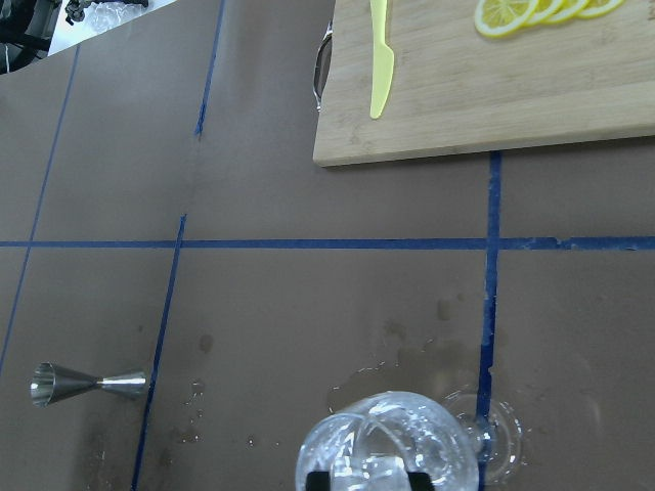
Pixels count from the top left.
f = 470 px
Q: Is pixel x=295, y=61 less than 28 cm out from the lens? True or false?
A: false
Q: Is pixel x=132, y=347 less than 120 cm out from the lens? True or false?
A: true
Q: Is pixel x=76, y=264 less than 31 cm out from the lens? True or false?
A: false
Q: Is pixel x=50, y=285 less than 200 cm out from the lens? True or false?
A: true
